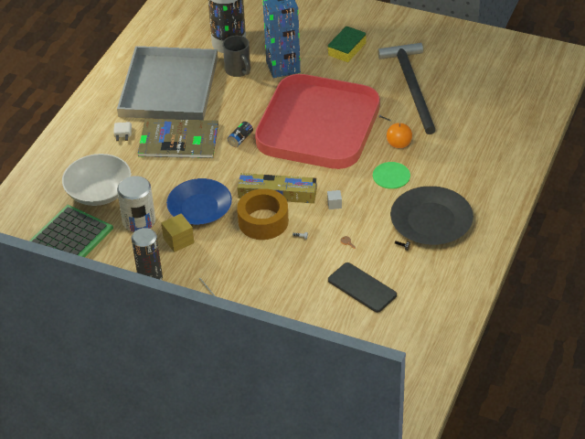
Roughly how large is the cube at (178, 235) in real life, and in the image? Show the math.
Physical span ≈ 7.0 cm
Edge pixels: (171, 217), (184, 247)
Span in the image = √((184 − 171)² + (247 − 217)²) = 33 px
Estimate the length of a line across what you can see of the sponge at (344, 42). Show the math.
Physical span ≈ 6.6 cm
Edge pixels: (337, 35), (356, 52)
Span in the image = √((356 − 337)² + (52 − 35)²) = 25 px
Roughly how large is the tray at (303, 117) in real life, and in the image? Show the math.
Physical span ≈ 26.6 cm
Edge pixels: (265, 110), (370, 131)
Span in the image = √((370 − 265)² + (131 − 110)²) = 107 px
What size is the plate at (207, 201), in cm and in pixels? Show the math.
Physical span ≈ 14.6 cm
Edge pixels: (166, 201), (231, 201)
Span in the image = 231 − 166 = 65 px
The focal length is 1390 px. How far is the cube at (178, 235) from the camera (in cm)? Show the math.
Distance = focal length × physical span ÷ span in the image = 1390 × 7.0 ÷ 33 = 294.8 cm
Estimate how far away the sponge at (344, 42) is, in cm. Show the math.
Distance = focal length × physical span ÷ span in the image = 1390 × 6.6 ÷ 25 = 367.0 cm
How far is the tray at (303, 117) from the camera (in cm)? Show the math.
Distance = focal length × physical span ÷ span in the image = 1390 × 26.6 ÷ 107 = 345.6 cm
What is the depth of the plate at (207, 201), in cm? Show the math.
Distance = focal length × physical span ÷ span in the image = 1390 × 14.6 ÷ 65 = 312.2 cm
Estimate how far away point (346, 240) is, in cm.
303.7
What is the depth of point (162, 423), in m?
2.484
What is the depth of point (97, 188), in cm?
317.5
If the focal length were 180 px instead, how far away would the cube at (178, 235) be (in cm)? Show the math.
Distance = focal length × physical span ÷ span in the image = 180 × 7.0 ÷ 33 = 38.2 cm
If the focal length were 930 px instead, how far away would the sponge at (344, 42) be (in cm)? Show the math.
Distance = focal length × physical span ÷ span in the image = 930 × 6.6 ÷ 25 = 245.5 cm
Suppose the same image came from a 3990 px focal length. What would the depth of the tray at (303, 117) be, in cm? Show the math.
Distance = focal length × physical span ÷ span in the image = 3990 × 26.6 ÷ 107 = 991.9 cm
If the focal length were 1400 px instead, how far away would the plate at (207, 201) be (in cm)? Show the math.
Distance = focal length × physical span ÷ span in the image = 1400 × 14.6 ÷ 65 = 314.5 cm
